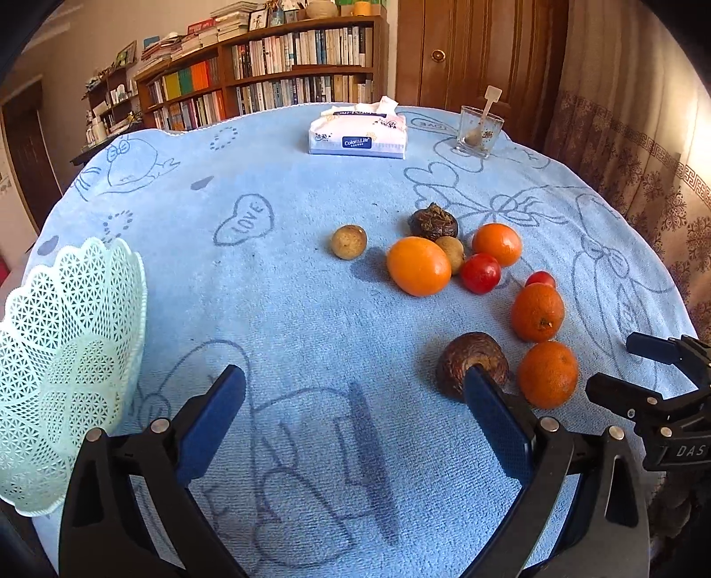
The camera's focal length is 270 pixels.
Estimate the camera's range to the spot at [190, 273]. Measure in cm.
19.3 centimetres
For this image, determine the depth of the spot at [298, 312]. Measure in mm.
172 millimetres
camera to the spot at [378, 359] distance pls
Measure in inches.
6.0 inches
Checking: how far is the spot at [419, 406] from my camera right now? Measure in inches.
5.2 inches
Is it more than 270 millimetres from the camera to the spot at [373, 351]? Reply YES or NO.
NO
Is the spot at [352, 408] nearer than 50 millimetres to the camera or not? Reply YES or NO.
NO
